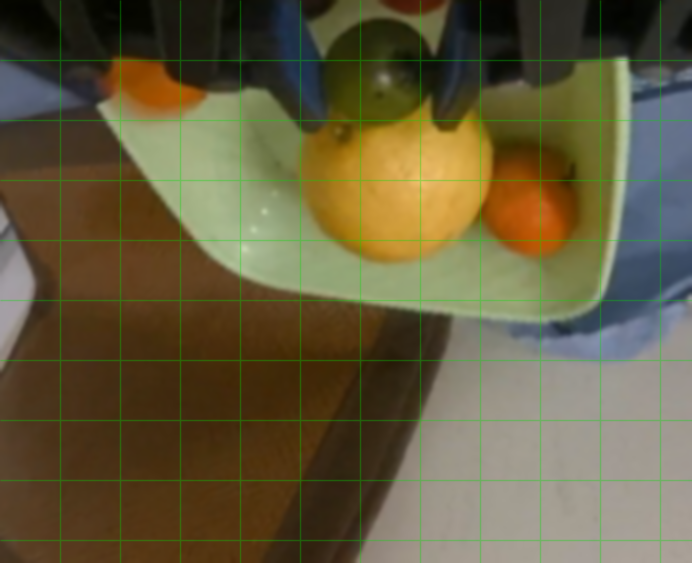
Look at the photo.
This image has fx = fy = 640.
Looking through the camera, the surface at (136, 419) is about 35.3 centimeters away.
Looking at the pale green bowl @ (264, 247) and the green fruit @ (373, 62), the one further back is the pale green bowl.
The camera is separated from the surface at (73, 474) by 34.8 centimeters.
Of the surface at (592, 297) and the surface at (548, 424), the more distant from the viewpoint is the surface at (548, 424).
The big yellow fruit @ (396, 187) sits 19.3 centimeters from the camera.
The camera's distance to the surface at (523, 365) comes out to 29.7 centimeters.
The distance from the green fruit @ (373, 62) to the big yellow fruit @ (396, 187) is 6.5 centimeters.
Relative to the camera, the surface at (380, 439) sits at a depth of 28.8 centimeters.
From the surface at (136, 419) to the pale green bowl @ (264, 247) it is 14.6 centimeters.
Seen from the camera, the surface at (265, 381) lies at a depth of 33.1 centimeters.
